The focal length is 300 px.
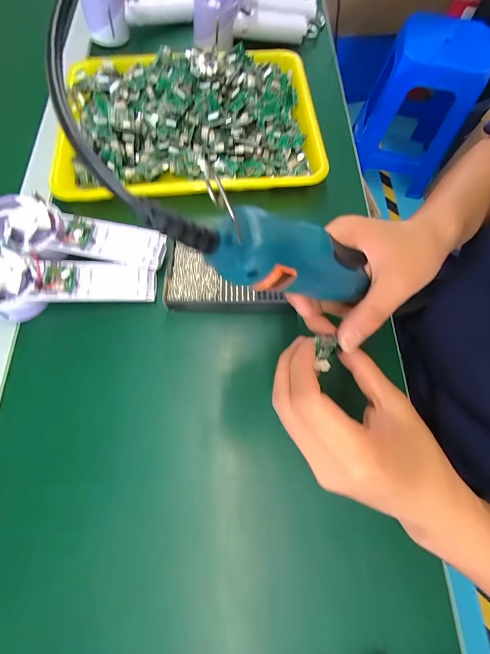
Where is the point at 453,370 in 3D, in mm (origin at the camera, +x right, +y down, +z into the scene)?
(219, 44, 320)

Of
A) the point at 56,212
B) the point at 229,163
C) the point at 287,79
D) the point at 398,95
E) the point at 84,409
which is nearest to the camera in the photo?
the point at 56,212

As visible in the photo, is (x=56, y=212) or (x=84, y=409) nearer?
(x=56, y=212)

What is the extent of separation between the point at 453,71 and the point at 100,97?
105.7 centimetres

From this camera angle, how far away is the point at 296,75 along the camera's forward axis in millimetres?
399

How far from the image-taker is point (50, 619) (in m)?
0.338

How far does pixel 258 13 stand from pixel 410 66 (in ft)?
2.409

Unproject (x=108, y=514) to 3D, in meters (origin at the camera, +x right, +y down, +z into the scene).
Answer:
(-0.194, 0.263, 0.439)

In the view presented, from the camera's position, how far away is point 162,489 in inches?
18.85

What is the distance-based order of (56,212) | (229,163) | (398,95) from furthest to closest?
(398,95) > (229,163) > (56,212)

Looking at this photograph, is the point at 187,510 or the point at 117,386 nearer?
the point at 187,510

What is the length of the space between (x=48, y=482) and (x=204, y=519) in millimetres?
235

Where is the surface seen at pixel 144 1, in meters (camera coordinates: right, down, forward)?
(-0.151, -0.487, 0.411)

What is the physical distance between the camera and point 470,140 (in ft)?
3.138

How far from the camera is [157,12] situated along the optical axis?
43.0 cm

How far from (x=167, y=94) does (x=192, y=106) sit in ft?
0.102

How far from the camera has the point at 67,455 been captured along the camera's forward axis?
0.475 meters

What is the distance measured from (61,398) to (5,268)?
29.4 centimetres

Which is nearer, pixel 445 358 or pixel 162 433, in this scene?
pixel 445 358

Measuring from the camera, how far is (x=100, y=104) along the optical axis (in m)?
0.346

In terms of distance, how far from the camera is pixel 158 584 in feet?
1.250

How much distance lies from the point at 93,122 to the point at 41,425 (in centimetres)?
44.6

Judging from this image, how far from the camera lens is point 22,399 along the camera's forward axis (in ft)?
1.581
